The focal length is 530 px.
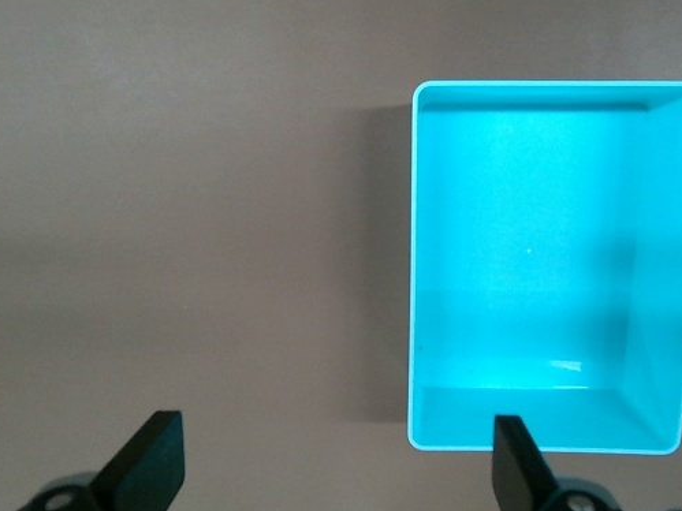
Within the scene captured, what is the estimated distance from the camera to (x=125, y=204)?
0.516 m

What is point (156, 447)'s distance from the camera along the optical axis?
0.138m

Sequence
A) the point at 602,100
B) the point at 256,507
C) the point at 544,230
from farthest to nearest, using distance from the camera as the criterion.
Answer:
the point at 256,507 > the point at 544,230 > the point at 602,100

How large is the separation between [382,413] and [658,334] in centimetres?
26.6

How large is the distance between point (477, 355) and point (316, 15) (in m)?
0.350

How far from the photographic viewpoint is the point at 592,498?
104 millimetres

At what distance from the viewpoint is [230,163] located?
49.4cm

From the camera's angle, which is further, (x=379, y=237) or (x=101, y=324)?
(x=101, y=324)

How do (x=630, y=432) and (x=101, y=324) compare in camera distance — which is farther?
(x=101, y=324)

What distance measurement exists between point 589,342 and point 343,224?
26.4 centimetres

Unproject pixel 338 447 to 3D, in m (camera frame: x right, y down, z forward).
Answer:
(-0.002, 0.196, 0.551)

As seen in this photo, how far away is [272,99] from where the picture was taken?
47.6cm

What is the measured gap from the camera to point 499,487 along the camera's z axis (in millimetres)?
141

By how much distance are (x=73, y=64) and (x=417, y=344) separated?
413 mm

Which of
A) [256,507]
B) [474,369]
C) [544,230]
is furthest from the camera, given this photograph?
[256,507]

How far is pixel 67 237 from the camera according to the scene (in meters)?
0.531

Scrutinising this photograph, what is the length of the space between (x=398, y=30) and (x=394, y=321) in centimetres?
26.8

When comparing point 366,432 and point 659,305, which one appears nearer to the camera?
point 659,305

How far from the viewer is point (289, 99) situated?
1.556ft

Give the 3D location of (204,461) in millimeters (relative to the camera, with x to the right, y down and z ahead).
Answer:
(-142, 215, 572)

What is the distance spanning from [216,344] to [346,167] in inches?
8.65

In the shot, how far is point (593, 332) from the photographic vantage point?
0.497m

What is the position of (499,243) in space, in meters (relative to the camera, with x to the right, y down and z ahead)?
(0.149, -0.011, 0.487)
